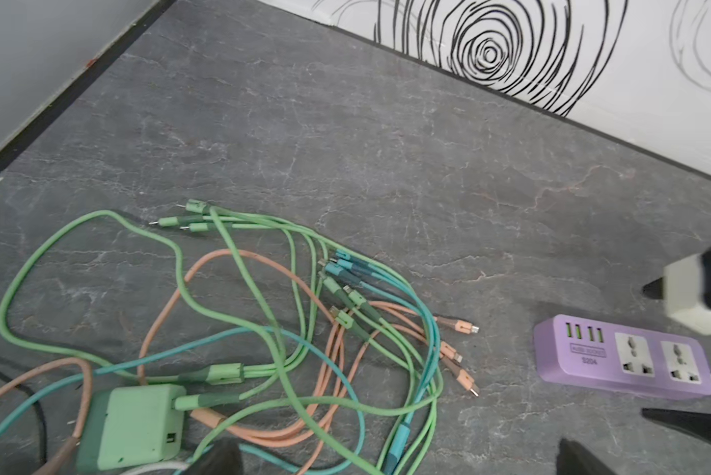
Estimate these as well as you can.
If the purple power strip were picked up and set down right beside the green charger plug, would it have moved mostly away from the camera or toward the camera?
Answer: toward the camera
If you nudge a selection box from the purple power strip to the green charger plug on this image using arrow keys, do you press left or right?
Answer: left
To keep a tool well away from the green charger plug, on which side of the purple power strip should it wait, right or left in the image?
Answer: right
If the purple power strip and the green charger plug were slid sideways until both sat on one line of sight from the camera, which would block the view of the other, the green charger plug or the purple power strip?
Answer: the green charger plug
